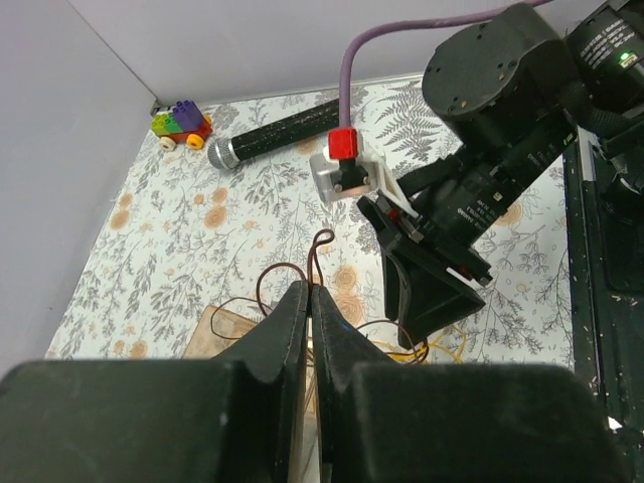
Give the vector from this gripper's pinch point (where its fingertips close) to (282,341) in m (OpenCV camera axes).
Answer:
(-0.006, 0.004, -0.061)

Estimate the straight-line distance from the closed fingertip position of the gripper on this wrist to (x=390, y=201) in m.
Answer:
0.150

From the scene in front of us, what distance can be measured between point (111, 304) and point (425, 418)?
0.662 metres

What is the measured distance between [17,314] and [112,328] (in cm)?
14.5

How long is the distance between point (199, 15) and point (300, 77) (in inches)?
7.42

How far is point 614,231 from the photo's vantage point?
1.329 ft

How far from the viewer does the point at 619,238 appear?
1.314 ft

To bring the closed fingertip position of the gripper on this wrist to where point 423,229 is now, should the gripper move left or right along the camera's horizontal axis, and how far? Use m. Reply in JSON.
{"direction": "right", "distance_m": 0.074}

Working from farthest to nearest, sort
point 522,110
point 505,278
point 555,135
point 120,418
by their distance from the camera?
1. point 505,278
2. point 555,135
3. point 522,110
4. point 120,418

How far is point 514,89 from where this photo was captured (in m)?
0.212

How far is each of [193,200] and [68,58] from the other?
31.6cm

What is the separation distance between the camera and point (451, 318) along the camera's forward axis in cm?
31.5

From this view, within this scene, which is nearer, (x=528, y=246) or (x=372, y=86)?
(x=528, y=246)

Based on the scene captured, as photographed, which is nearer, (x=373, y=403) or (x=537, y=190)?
(x=373, y=403)

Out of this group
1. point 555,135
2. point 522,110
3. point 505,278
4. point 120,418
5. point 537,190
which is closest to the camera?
point 120,418

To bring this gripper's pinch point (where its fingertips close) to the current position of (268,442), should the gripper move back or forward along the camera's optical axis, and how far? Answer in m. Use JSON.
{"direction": "back", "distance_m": 0.097}

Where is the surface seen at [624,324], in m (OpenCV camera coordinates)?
(0.297, 0.076, 0.373)

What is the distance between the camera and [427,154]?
0.533 metres

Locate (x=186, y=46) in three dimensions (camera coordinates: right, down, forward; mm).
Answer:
(-223, -348, 687)

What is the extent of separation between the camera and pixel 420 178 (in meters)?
0.279

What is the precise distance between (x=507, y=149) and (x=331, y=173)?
11.8 cm

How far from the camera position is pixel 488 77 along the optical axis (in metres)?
0.212

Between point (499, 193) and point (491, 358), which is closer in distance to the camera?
point (499, 193)

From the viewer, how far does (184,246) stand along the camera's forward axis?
1.994 ft

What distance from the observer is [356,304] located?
0.471m

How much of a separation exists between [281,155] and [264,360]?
1.882 ft

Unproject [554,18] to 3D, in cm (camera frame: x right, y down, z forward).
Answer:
(33.0, -31.0, 53.4)
